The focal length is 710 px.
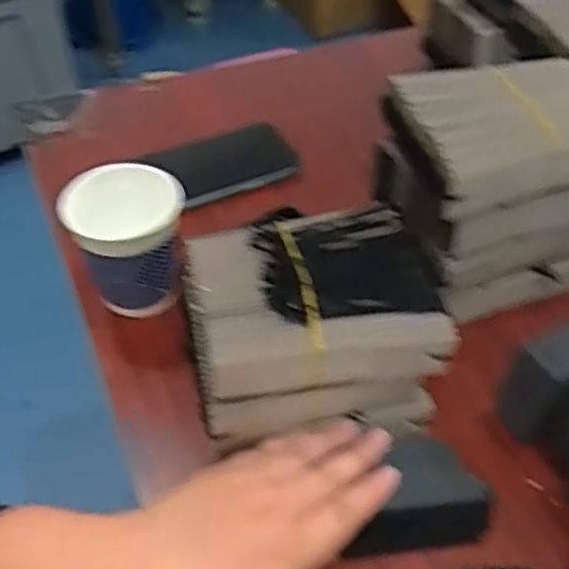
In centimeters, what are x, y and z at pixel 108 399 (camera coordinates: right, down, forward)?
(-12.2, 8.0, 49.7)

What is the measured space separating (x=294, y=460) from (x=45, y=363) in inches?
58.42

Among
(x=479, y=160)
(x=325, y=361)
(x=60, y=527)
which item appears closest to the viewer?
(x=60, y=527)

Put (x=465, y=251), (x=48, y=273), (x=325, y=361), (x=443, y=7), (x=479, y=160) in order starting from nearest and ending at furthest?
(x=325, y=361) < (x=479, y=160) < (x=465, y=251) < (x=443, y=7) < (x=48, y=273)

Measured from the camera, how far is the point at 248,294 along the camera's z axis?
382mm

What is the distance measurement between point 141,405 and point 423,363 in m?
0.213

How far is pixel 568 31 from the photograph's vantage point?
540 millimetres

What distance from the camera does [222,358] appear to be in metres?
0.361

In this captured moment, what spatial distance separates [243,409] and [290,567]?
0.283 feet

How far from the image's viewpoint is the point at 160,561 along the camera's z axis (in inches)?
12.59

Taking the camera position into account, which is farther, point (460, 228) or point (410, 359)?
point (460, 228)

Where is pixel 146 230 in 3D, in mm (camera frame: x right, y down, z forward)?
(-86, -34, 452)

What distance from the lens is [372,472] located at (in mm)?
387

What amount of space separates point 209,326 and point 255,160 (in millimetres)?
272

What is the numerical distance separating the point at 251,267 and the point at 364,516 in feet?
0.485

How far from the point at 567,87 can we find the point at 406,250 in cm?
16.2

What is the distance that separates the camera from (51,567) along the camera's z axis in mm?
317

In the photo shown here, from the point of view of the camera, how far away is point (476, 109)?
439 mm

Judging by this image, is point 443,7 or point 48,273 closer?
point 443,7

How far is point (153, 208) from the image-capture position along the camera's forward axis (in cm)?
46.5

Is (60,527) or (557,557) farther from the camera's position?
(557,557)

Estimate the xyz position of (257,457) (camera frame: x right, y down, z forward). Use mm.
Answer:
(-15, 92, 376)

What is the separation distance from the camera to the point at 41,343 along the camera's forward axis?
1717 mm
